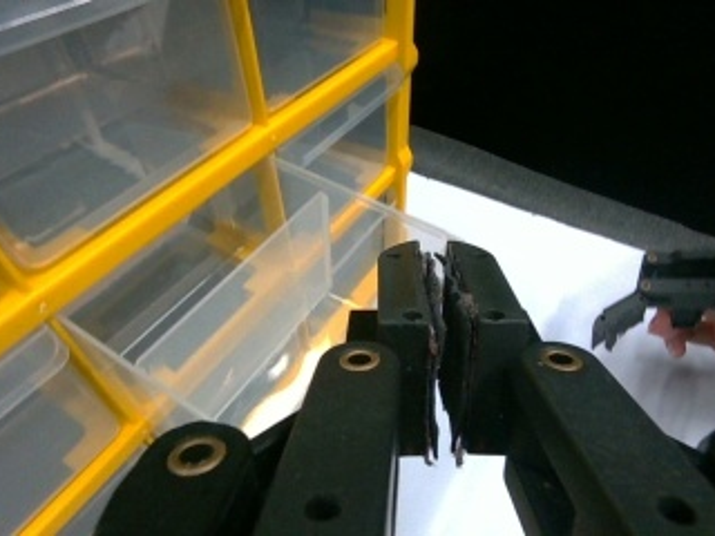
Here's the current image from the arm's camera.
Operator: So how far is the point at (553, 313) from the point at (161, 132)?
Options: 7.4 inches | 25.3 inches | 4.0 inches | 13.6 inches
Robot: 13.6 inches
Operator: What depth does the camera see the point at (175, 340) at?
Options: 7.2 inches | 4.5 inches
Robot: 7.2 inches
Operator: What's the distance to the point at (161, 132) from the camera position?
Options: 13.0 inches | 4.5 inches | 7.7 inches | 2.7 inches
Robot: 7.7 inches
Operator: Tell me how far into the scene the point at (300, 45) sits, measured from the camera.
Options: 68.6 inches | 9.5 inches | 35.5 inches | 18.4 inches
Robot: 9.5 inches
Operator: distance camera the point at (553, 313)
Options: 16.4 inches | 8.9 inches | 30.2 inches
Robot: 16.4 inches
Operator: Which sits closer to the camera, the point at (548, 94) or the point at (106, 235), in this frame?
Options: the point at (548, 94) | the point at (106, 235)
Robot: the point at (106, 235)
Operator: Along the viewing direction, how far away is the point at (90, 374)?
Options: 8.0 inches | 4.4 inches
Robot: 8.0 inches
